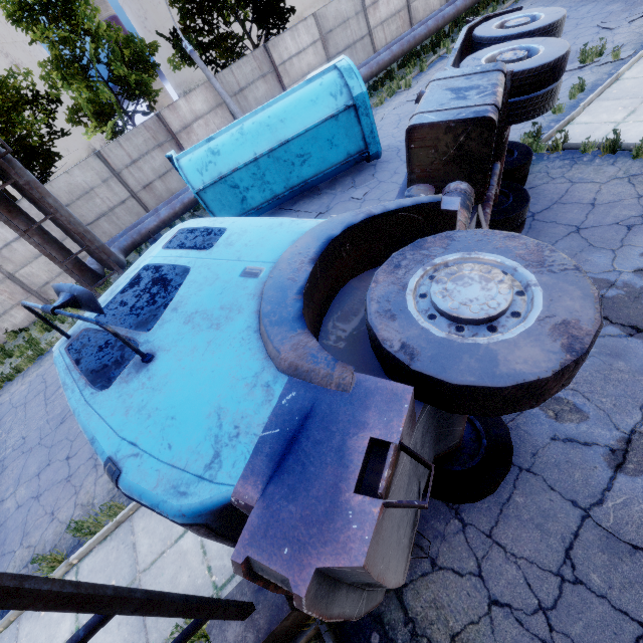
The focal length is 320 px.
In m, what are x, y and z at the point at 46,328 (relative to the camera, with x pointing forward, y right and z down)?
(12.25, -10.47, 0.25)

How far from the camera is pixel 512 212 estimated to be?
17.6 ft

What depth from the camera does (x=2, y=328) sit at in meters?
13.5

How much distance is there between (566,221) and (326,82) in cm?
709

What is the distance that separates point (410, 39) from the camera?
48.7ft

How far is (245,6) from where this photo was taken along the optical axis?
17.3 m

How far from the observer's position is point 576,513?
3148mm

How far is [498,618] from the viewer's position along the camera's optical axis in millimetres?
2908

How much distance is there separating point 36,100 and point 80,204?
569 centimetres

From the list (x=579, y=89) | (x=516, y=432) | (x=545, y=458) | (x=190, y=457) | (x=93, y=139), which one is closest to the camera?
(x=190, y=457)

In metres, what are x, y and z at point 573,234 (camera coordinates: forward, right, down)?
(5.35, 4.19, -1.45)

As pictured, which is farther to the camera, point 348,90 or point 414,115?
point 348,90

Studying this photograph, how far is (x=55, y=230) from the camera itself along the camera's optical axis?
516 inches

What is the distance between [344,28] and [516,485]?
20.5 meters

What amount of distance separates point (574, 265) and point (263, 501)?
209 centimetres

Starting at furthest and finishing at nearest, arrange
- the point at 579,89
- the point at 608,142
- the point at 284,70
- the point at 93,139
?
the point at 93,139 → the point at 284,70 → the point at 579,89 → the point at 608,142

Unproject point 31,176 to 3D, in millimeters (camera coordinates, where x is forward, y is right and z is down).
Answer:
(8688, -7832, -3923)

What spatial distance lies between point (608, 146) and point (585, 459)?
6214 mm

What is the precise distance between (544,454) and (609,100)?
28.4ft

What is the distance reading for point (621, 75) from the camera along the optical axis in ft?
25.8

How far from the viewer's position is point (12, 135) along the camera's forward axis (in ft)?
44.8

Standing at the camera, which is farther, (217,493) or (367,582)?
(367,582)

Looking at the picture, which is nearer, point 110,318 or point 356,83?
point 110,318
